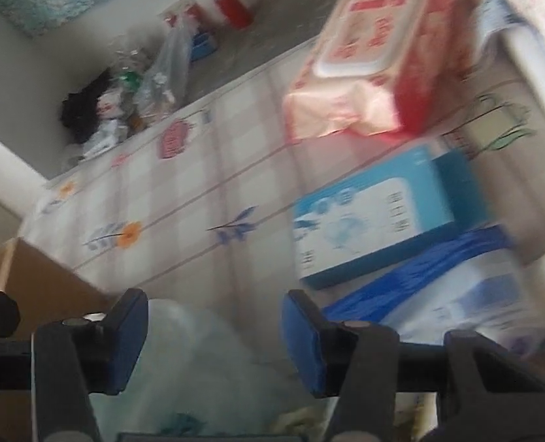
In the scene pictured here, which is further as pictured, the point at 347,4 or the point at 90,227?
the point at 90,227

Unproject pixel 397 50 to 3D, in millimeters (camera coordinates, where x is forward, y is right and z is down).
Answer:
(388, 110, -143)

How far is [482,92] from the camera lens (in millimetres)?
380

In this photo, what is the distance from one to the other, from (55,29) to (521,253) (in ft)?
6.969

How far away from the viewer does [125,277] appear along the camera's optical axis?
51.5 centimetres

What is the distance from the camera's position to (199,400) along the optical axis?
29.0cm

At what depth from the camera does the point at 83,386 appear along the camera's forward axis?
0.069 m

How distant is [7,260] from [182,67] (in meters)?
1.437

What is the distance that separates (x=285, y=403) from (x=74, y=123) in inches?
76.13

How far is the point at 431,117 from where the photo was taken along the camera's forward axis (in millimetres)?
400

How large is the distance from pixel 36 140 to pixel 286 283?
173.7 cm

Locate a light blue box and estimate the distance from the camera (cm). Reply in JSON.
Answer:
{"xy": [374, 212], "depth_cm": 35.7}

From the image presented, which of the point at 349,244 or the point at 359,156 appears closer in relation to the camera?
the point at 349,244

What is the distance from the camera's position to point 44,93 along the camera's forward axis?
74.82 inches

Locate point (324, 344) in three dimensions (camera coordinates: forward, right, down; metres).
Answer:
(0.093, 0.010, 0.024)

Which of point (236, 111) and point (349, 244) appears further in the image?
point (236, 111)

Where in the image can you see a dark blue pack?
(433,297)

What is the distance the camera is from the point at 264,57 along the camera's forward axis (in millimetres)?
1541

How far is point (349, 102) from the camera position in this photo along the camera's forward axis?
0.394 meters

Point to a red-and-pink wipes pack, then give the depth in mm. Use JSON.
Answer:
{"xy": [374, 62], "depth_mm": 397}
